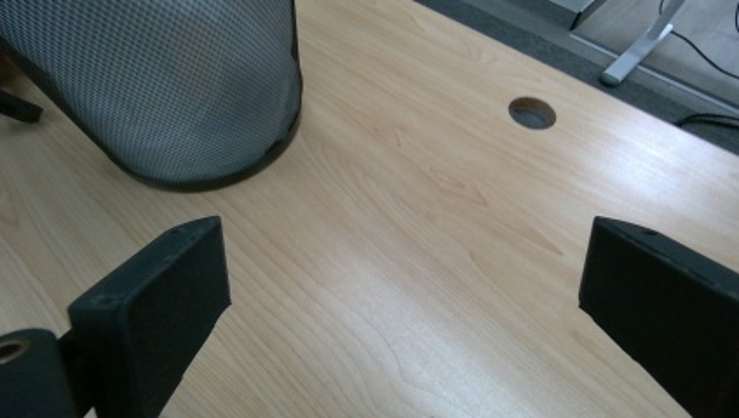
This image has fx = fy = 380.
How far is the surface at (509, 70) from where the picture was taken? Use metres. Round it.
It's roughly 0.44 m from the lens.
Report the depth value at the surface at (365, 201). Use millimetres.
That's 332 mm.
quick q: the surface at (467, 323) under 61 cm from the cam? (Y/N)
Y
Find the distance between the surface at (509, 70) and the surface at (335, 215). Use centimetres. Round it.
Looks like 28 cm.
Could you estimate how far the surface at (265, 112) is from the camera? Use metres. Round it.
0.32 m or so.
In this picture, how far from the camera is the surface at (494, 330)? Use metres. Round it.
The surface at (494, 330) sits about 0.27 m away.
